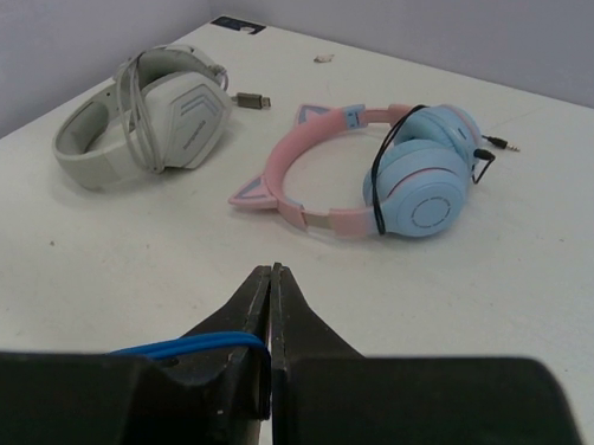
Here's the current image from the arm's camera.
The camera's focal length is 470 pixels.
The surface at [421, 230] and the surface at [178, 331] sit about 0.22 m from each other.
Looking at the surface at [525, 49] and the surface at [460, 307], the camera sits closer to the surface at [460, 307].
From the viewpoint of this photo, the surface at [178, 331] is 0.38 m away.
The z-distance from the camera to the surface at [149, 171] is 0.49 m.
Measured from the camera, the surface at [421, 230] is 0.40 m away.
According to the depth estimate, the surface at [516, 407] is 0.03 m from the camera.
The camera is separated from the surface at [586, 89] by 0.52 m.
